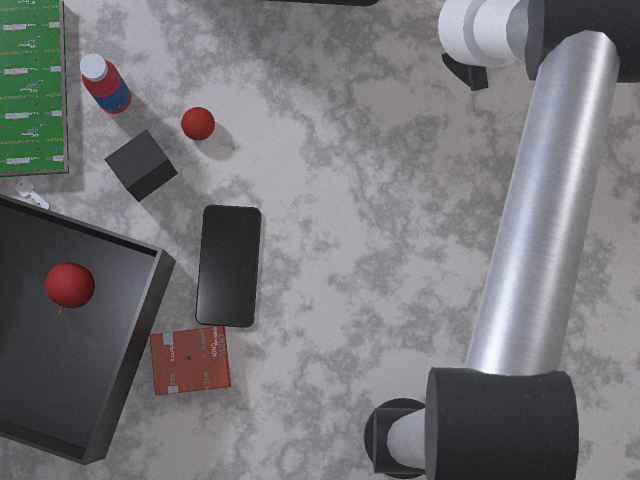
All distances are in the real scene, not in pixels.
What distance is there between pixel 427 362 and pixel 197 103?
44.4 centimetres

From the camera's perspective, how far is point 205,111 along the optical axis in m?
1.348

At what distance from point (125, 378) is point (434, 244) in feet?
1.374

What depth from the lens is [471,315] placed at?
135.0cm

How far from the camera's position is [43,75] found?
1359 millimetres

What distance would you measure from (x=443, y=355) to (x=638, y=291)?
261 millimetres

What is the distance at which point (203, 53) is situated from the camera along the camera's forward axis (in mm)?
1395

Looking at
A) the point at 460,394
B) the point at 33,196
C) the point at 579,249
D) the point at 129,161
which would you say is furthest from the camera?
the point at 33,196

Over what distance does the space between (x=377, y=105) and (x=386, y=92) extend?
0.021m

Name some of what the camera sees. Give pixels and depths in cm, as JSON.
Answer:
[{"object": "box", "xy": [141, 165], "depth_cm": 128.2}, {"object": "bottle", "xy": [105, 84], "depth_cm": 127.6}]

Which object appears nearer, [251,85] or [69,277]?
[69,277]

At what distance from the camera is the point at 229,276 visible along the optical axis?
134.7 centimetres

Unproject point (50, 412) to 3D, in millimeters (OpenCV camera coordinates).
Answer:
(-335, 214, 1328)

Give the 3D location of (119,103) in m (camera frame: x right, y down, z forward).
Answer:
(-0.253, -0.172, 1.349)

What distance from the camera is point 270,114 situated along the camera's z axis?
1384 millimetres

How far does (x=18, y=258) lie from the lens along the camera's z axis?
135.4cm

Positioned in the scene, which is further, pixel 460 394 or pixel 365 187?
pixel 365 187

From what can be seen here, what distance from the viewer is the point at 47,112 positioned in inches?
53.26
